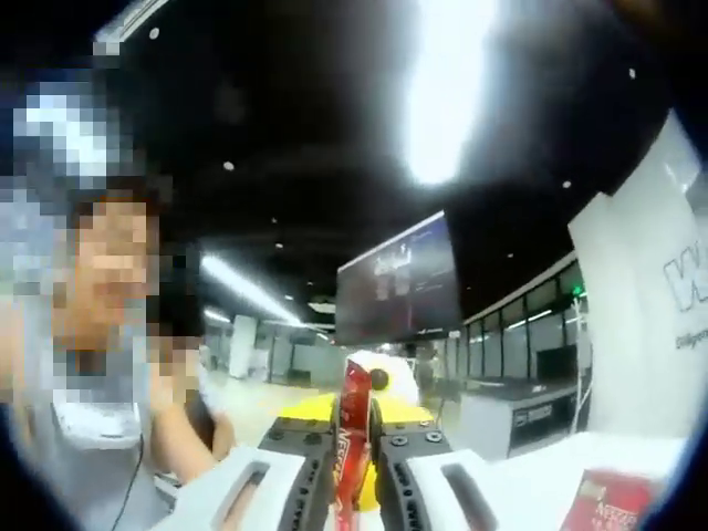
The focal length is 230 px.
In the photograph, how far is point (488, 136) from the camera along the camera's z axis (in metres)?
1.270

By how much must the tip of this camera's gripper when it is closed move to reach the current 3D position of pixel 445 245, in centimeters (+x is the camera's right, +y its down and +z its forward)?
(22.2, -16.2, 44.2)

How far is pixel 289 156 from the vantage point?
5.550 feet

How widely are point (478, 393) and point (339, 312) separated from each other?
89.50 inches

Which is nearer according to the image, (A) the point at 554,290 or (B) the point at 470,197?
(B) the point at 470,197

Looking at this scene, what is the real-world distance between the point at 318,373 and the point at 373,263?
14.519 feet

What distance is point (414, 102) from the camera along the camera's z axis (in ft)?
3.826

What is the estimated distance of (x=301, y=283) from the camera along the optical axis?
3.977 metres

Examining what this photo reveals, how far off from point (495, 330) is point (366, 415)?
205.55 inches

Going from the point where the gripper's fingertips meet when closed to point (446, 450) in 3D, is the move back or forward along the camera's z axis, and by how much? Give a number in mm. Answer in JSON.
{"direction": "back", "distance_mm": 70}

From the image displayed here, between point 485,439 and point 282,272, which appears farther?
point 282,272

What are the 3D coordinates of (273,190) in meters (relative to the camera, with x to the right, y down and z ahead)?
(-0.807, -0.941, 2.072)

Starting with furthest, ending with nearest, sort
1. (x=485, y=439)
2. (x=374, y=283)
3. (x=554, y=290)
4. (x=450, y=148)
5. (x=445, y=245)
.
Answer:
(x=554, y=290) > (x=485, y=439) > (x=450, y=148) > (x=374, y=283) > (x=445, y=245)

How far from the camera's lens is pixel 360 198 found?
2.127m

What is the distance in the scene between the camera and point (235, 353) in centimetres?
471.7

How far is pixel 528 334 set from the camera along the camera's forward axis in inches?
126.76

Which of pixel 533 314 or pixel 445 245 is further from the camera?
pixel 533 314

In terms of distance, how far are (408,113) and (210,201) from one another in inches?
86.78

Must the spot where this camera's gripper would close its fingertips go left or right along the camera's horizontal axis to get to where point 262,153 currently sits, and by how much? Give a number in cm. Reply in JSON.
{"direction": "left", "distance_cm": 80.1}

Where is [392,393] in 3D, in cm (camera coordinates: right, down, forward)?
(3.5, 10.2, 20.3)

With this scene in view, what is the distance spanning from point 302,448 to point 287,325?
208.09 inches

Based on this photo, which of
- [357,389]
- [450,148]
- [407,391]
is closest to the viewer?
[357,389]

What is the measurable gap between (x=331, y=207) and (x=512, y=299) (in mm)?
3632

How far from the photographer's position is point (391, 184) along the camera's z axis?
192.3 centimetres

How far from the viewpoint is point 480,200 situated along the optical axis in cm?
190.3

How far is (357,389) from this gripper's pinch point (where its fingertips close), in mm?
33

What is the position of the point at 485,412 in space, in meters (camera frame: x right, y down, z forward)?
(1.294, 1.261, 1.825)
